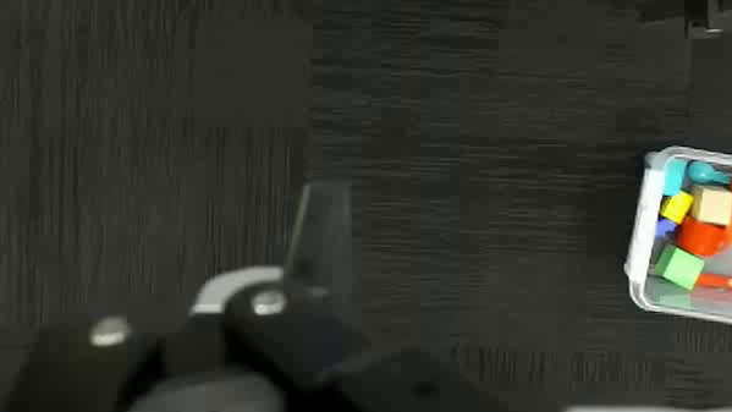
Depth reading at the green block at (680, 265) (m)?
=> 1.45 meters
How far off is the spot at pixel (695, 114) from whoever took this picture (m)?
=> 1.46 meters
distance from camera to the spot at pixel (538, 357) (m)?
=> 1.53 meters
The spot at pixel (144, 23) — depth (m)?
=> 1.47 meters
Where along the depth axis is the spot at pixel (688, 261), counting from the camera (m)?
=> 1.45 meters
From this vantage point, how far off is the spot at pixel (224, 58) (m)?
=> 1.47 meters
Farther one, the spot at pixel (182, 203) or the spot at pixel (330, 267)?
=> the spot at pixel (182, 203)
